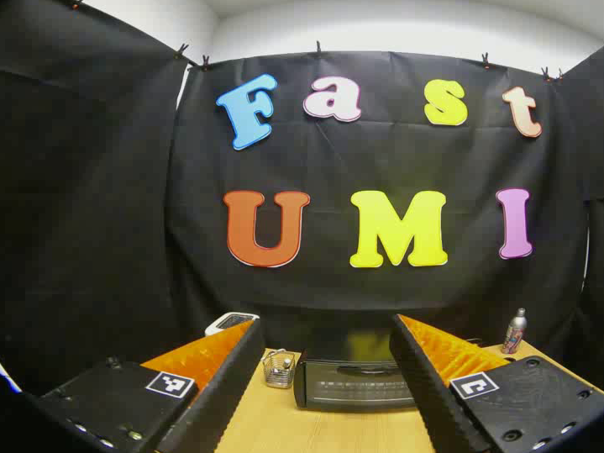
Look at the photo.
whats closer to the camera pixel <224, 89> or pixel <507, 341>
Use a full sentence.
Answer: Out of pixel <224, 89> and pixel <507, 341>, closest to the camera is pixel <507, 341>.
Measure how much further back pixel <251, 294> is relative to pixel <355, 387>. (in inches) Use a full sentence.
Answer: The depth of pixel <251, 294> exceeds that of pixel <355, 387> by 16.8 inches.
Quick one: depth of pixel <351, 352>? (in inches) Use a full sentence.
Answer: Relative to the camera, pixel <351, 352> sits at a depth of 31.8 inches.
